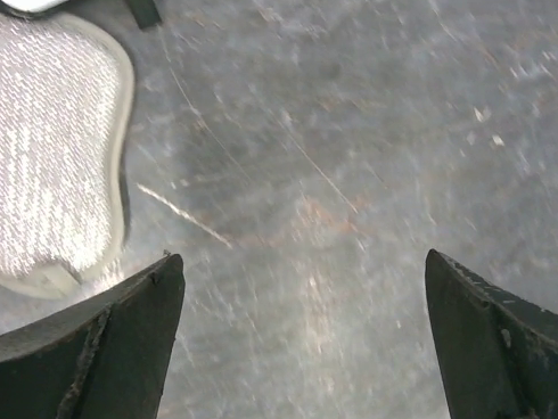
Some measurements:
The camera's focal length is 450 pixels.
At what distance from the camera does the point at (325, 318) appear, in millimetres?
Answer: 314 mm.
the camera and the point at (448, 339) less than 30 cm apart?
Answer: Yes.
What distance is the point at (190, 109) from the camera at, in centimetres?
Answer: 27.9 cm.
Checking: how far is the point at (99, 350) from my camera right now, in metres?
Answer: 0.092 m.
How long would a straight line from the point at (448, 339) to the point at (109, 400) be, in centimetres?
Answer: 8.6 cm.
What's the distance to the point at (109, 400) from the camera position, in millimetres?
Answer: 96 mm.
